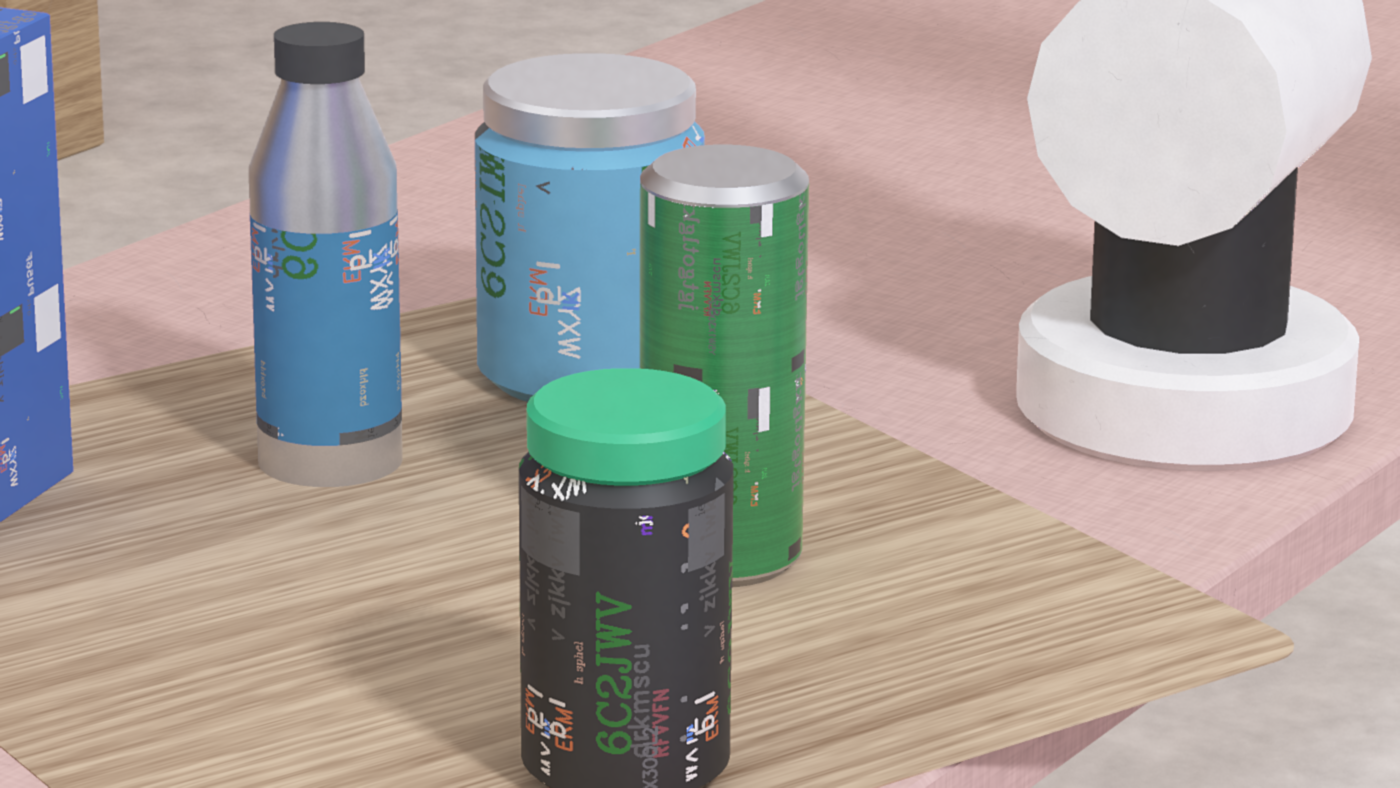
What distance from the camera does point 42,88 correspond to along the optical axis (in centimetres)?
129.8

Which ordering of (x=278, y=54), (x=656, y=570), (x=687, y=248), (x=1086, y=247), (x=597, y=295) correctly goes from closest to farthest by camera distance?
(x=656, y=570), (x=687, y=248), (x=278, y=54), (x=597, y=295), (x=1086, y=247)

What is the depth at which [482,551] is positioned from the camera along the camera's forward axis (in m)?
1.29

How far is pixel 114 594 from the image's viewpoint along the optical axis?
125.9 centimetres

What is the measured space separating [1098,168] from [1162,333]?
0.07 metres

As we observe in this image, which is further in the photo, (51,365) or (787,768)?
(51,365)

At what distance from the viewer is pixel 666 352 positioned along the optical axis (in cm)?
124.2

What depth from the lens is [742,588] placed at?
1267 mm

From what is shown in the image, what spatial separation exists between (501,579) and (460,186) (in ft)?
1.35

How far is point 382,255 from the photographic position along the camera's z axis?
1.33 meters

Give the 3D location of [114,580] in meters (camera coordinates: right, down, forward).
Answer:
(-0.187, 0.060, 1.269)

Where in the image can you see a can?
(735, 323)

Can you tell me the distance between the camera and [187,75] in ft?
14.43

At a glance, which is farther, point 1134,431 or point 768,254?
point 1134,431

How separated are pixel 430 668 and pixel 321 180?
0.19 meters

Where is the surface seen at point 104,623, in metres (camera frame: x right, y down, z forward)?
(-0.186, 0.072, 1.238)

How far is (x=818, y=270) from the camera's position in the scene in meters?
1.56

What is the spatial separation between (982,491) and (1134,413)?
0.06 m
